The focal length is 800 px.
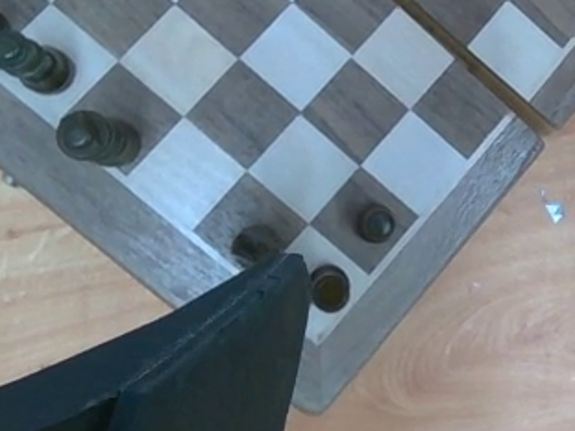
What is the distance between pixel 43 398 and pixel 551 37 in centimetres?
27.8

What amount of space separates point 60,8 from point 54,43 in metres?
0.01

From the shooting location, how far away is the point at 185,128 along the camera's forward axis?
1.041 feet

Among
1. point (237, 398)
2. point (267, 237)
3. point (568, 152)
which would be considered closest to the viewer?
point (237, 398)

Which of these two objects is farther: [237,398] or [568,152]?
[568,152]

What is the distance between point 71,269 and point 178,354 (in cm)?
25.1

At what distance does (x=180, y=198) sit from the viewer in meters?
0.32

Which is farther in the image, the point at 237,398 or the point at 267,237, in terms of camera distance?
the point at 267,237

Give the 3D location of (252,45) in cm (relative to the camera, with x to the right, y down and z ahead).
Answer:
(-1.2, -6.5, 31.7)

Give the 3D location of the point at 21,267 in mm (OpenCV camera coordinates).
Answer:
(-98, 19, 343)

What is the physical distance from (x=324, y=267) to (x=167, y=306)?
2.75 inches

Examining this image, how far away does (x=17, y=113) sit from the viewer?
0.32 metres

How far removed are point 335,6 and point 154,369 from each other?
24.3 centimetres

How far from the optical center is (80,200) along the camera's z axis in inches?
12.52

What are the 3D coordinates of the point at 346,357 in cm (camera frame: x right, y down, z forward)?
(2.4, 5.5, 31.6)

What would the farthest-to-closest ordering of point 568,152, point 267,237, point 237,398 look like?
point 568,152 → point 267,237 → point 237,398

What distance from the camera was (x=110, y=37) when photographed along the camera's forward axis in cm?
31.7

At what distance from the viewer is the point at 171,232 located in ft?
1.04

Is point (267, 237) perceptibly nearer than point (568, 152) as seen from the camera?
Yes

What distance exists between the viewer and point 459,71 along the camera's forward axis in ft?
1.03

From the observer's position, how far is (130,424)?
8.8cm

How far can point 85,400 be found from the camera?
0.09 meters

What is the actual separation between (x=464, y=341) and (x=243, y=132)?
5.05 inches
